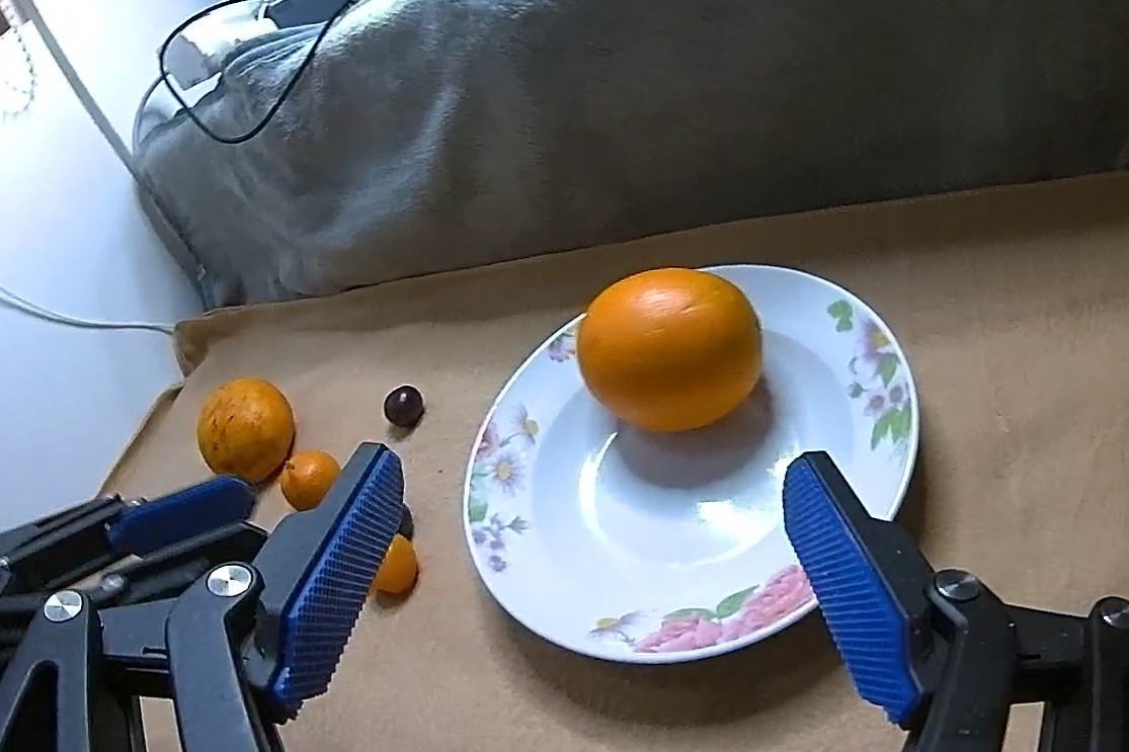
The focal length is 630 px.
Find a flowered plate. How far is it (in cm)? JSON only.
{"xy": [795, 607], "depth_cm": 16.0}
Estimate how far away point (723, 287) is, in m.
0.231
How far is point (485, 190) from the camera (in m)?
0.334
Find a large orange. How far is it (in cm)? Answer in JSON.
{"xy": [670, 349], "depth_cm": 22.2}
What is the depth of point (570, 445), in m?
0.269
